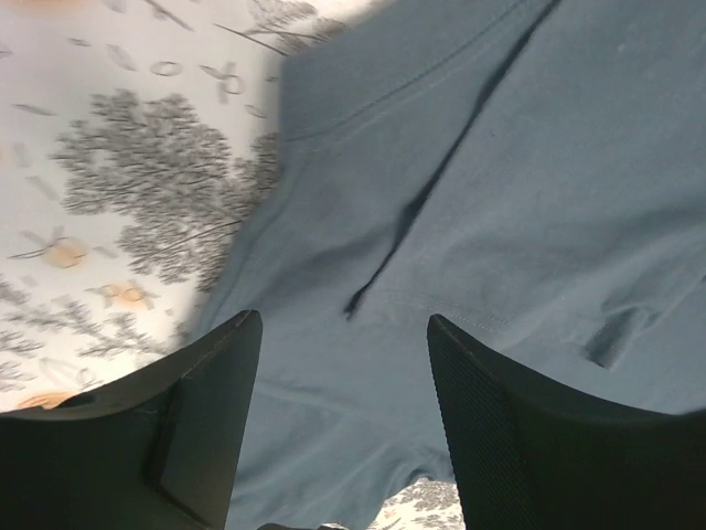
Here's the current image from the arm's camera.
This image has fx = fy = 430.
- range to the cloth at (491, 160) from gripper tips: 0.087 meters
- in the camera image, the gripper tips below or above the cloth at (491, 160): below
